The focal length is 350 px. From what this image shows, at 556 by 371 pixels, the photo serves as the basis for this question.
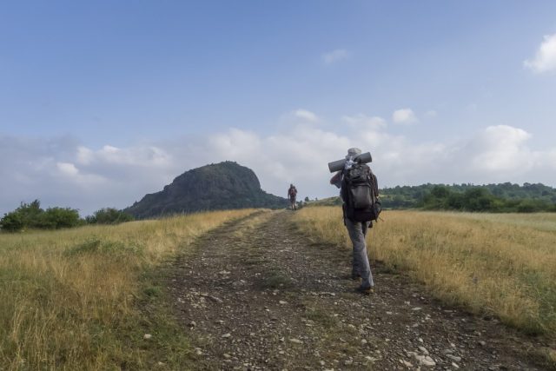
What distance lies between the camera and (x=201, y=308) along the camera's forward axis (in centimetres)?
543

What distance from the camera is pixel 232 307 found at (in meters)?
5.55

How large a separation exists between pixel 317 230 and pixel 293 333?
8407mm

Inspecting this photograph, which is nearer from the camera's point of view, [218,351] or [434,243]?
[218,351]

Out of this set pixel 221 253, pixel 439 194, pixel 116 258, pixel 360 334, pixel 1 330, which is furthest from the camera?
pixel 439 194

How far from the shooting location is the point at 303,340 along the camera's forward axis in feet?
14.3

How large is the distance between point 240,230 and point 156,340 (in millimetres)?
10239

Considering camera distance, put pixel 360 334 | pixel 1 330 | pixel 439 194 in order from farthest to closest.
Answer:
pixel 439 194 → pixel 360 334 → pixel 1 330

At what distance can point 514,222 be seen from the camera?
26.3m

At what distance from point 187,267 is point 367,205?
14.5 ft

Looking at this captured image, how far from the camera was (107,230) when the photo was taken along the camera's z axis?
1392 centimetres

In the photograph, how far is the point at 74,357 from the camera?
3.46m

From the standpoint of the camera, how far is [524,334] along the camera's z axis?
4.72 m

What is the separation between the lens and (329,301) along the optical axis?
227 inches

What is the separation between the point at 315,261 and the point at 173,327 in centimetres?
470

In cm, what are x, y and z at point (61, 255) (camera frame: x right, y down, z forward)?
(-484, 155, 780)

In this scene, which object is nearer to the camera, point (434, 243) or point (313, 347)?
point (313, 347)

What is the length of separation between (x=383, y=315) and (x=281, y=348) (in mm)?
1946

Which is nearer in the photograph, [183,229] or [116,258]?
[116,258]

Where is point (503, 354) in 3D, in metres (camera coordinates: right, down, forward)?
(2.72, 2.04, 4.21)

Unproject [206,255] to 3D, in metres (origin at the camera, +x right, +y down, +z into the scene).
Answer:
(-1.99, 1.93, 9.68)

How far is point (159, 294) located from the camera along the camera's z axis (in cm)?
573

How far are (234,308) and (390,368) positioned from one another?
255cm
